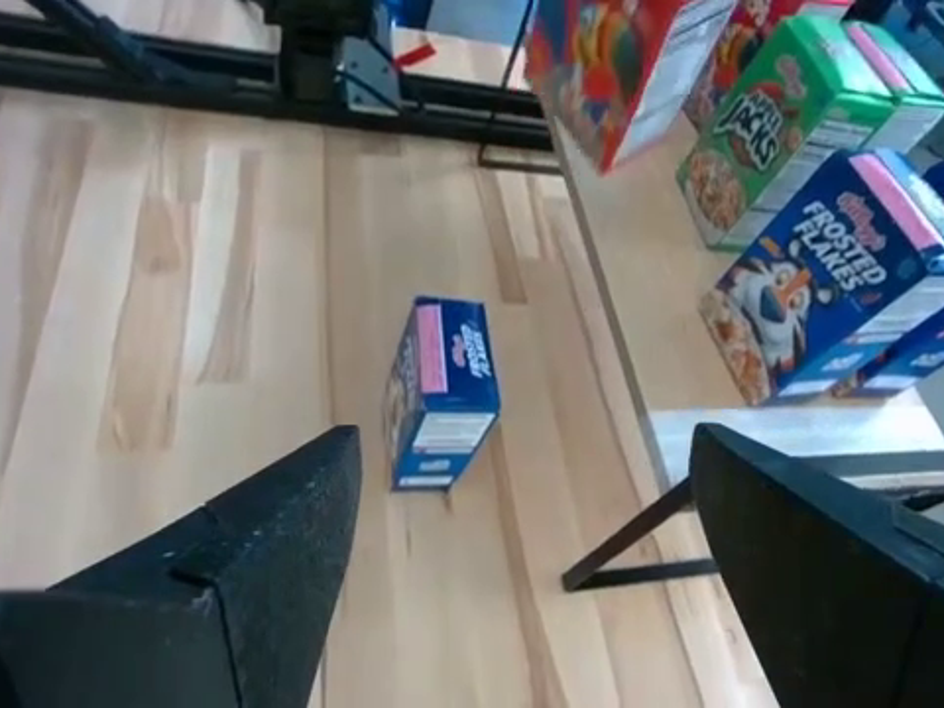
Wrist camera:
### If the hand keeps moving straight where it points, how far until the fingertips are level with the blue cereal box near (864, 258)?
7.0 inches

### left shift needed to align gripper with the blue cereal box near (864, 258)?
no

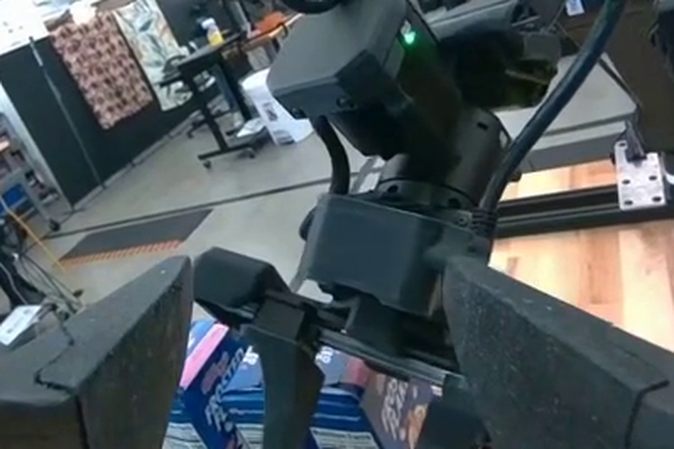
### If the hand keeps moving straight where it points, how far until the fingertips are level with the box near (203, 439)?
6.6 inches

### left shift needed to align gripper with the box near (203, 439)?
yes

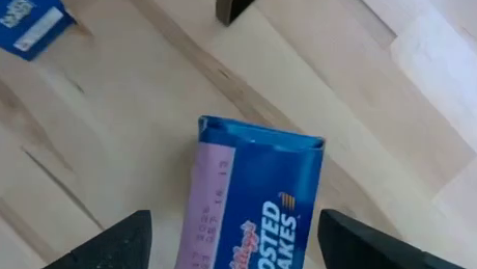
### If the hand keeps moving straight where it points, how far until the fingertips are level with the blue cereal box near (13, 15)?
3.7 inches

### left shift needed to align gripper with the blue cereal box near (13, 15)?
yes

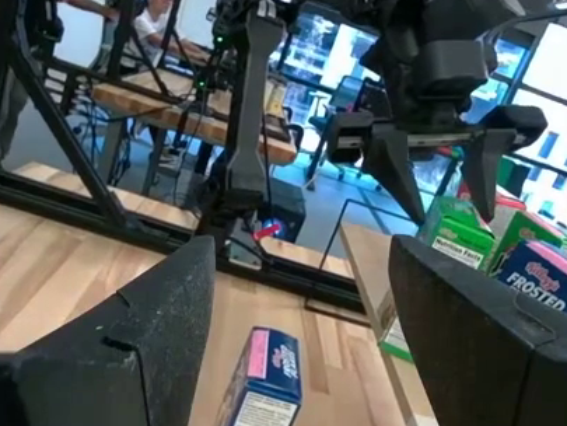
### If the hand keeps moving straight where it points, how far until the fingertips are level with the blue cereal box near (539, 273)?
7.0 inches

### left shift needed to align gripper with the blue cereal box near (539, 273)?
no

